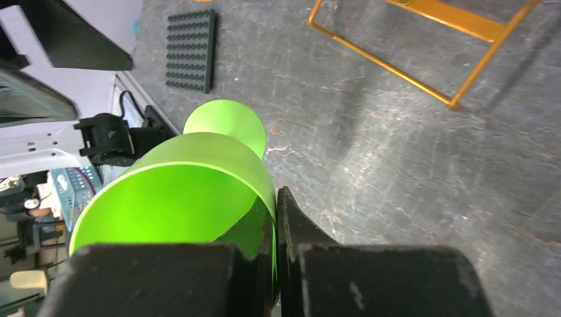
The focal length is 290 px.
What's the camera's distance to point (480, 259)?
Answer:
approx. 9.5 inches
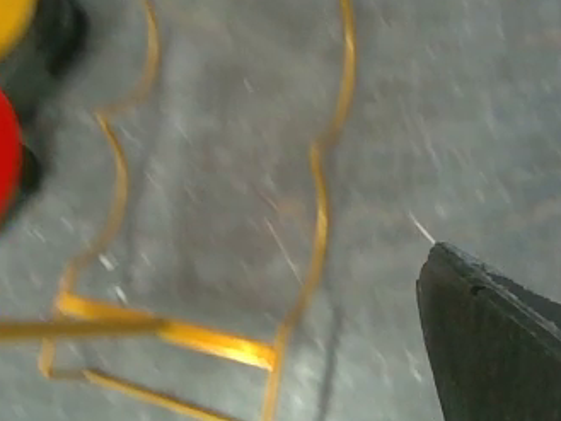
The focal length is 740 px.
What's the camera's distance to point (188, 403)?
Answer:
approx. 18.5 inches
